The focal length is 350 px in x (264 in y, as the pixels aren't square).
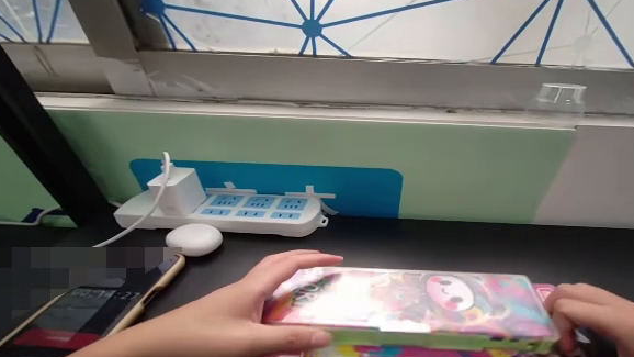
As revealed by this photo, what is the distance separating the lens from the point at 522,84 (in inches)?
15.51

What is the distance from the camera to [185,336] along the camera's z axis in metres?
0.216

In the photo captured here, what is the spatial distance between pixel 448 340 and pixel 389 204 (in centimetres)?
24.7

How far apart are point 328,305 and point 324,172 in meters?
0.236

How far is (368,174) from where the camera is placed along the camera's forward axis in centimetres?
44.1

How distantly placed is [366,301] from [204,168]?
0.312m

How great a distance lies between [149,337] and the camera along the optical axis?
21.8 cm

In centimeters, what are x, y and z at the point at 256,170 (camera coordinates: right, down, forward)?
(-7.4, -1.1, 47.0)

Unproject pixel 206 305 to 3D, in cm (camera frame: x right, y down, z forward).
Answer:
(-7.3, 11.6, 24.2)

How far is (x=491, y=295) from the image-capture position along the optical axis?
261 millimetres

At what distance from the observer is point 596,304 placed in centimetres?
21.1

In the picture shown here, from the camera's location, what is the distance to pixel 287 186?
47.4 centimetres

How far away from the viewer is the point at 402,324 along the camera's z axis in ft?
0.793

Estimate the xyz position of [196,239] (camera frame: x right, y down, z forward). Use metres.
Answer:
(-0.127, 0.090, 0.397)

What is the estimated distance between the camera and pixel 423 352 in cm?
24.6

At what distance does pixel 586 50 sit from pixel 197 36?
444 mm
